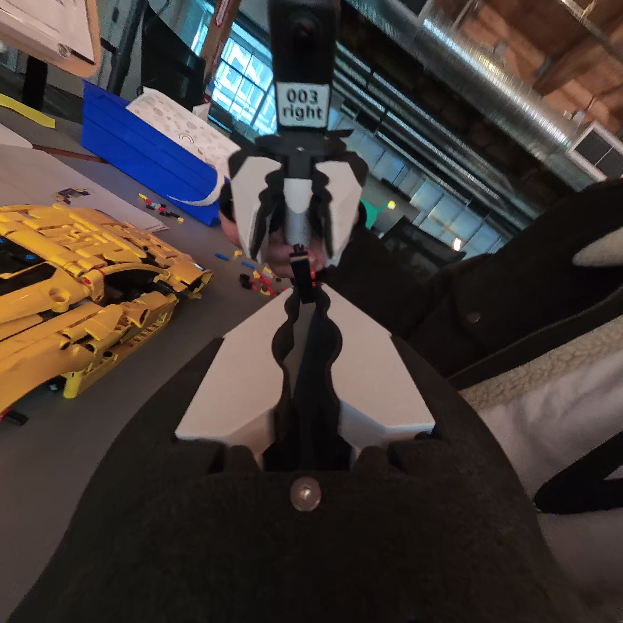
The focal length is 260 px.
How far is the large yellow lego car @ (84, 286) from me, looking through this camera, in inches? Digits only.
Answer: 6.1
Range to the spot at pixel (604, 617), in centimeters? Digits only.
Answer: 14.8
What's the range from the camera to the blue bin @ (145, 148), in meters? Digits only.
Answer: 0.468
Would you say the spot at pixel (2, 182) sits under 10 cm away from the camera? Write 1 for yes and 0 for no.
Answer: 0
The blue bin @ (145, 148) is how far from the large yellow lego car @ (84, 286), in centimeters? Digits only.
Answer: 45.0
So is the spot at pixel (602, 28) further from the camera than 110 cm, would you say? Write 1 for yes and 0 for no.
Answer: 1
